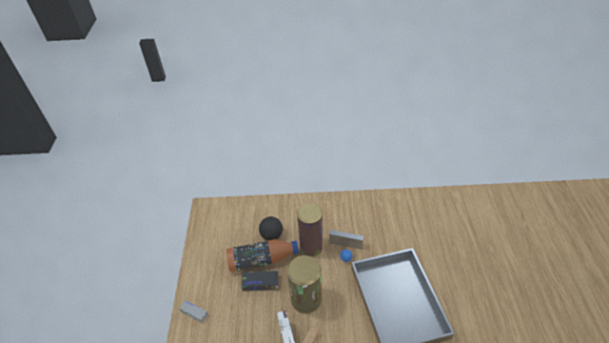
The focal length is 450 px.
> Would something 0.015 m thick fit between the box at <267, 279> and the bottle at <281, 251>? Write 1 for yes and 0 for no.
0
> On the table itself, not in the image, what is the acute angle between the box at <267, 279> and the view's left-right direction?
1°
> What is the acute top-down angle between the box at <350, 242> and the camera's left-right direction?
15°
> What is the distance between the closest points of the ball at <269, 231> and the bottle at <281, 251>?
0.008 m
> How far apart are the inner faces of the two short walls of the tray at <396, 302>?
0.193 m
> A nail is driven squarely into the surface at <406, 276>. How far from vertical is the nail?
0°
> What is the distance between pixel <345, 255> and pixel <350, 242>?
0.041 m
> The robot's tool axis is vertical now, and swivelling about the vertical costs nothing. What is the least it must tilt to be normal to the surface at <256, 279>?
0°
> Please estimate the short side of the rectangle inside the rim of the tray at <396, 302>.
0.133 m
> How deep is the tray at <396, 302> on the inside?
0.022 m
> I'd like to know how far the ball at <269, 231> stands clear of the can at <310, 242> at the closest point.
0.045 m
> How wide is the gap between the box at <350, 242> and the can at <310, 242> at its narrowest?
0.017 m
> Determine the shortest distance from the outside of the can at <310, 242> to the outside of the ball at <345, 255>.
0.044 m
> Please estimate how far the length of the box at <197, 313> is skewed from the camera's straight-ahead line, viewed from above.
60°
